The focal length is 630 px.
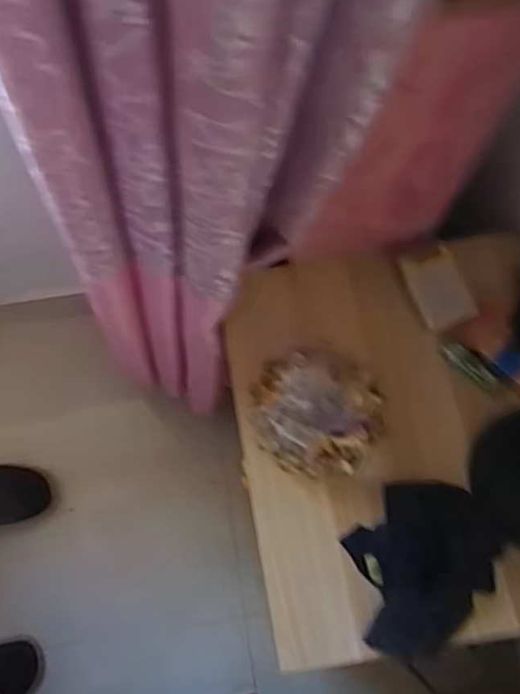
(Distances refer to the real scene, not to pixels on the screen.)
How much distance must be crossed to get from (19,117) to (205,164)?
12.0cm

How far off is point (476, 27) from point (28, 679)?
98.5cm

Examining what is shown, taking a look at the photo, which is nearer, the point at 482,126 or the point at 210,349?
the point at 482,126

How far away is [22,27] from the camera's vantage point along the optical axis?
0.314 m

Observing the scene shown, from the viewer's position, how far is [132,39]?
34.2cm

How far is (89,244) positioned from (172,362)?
0.356 metres

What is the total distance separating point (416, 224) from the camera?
0.660 meters

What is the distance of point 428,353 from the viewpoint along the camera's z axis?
26.81 inches

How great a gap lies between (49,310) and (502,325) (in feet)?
2.387

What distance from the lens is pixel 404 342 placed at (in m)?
0.684

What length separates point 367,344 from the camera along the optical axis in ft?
2.266

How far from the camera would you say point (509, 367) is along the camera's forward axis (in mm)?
656

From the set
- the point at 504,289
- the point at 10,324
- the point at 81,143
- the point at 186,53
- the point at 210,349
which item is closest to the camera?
the point at 186,53

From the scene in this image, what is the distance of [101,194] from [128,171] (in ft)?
0.121

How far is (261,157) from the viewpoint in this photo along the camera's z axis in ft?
1.468

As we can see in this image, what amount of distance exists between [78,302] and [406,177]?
0.662 meters

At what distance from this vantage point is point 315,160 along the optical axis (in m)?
0.472

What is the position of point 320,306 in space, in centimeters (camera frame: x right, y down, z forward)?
(6.6, -4.5, 70.1)

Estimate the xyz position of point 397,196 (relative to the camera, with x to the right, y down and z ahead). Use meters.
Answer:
(0.129, -0.142, 0.601)

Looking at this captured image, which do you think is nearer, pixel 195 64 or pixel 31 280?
pixel 195 64

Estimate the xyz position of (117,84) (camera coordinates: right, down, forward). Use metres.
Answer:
(-0.086, -0.159, 0.374)

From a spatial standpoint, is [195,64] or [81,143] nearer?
[195,64]

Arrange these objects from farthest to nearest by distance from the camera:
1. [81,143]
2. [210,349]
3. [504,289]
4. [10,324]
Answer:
[10,324]
[210,349]
[504,289]
[81,143]
